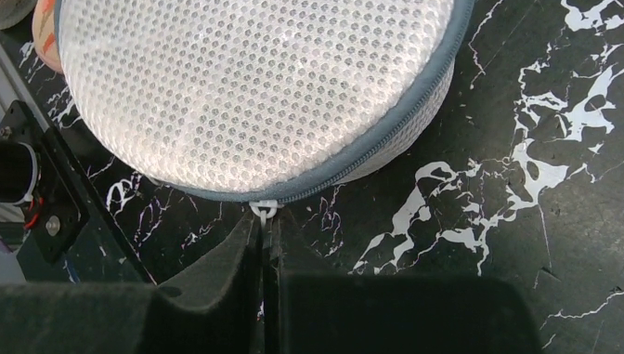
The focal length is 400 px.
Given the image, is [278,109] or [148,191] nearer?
[278,109]

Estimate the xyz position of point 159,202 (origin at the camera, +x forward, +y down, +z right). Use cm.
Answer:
(32.6, 2.1, -12.7)

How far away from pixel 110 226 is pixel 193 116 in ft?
0.859

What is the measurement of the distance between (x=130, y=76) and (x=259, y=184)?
6.7 centimetres

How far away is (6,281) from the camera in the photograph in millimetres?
414

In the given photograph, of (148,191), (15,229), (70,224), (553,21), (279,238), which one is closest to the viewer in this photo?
(279,238)

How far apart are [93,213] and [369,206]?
10.43 inches

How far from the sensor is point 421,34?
122 mm

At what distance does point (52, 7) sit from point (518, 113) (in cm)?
40.0

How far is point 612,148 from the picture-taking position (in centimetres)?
20.0

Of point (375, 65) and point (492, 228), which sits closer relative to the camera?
point (375, 65)

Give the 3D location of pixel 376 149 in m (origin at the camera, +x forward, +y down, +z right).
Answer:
(0.123, -0.008, 0.019)

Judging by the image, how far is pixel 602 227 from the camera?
19.9 centimetres

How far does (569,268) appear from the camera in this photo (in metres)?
0.202

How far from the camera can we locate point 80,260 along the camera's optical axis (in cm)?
36.4

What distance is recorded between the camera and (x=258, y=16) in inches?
5.66

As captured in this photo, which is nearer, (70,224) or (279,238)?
(279,238)

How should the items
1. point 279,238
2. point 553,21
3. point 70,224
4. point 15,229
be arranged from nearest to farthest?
point 279,238 → point 553,21 → point 70,224 → point 15,229

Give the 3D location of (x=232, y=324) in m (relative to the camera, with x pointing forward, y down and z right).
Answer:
(0.070, 0.026, -0.014)

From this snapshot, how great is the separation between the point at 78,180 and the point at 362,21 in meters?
0.351

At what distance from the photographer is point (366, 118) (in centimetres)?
12.2

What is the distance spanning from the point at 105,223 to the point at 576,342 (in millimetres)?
351

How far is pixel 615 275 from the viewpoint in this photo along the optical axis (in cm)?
19.5
